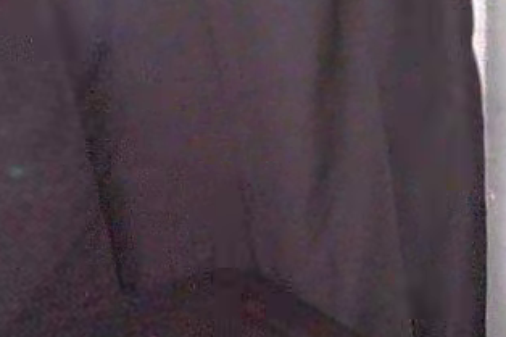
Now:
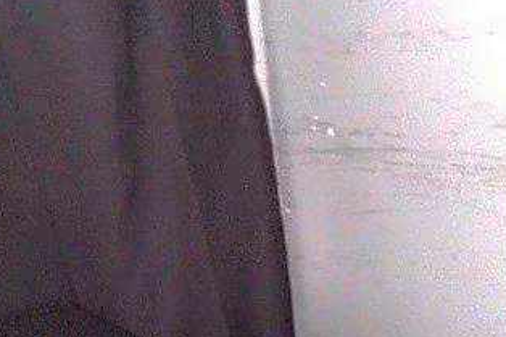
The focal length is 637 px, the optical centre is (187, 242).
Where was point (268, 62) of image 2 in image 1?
[488, 31]
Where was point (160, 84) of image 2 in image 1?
[364, 53]
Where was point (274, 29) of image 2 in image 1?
out of view
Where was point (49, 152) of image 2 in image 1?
[244, 119]
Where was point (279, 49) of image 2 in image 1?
[503, 16]
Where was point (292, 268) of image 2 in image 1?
[490, 257]
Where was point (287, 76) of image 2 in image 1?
out of view
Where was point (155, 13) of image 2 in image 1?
out of view
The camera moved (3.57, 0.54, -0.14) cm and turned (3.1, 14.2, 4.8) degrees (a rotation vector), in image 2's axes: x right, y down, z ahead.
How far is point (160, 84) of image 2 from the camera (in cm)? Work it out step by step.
In image 1: (364, 53)
Lens distortion: small
Without the rotation = (364, 53) rotated by (-3.1, -14.2, -4.8) degrees = (187, 89)
Shift in x = 187 - 160 = 27 px
Pixels from centre = 187 - 187 = 0 px
Depth = (focal length × move right - pixels from centre × move ahead) / shift = (637 × 3.57 - 0 × (-0.14)) / 27 = (2274.09 - 0) / 27 = 2274.09 / 27 = 84.2 cm
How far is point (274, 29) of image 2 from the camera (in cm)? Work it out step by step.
In image 1: out of view, so can't triangulate
Depth by eye ≈ 82.5 cm
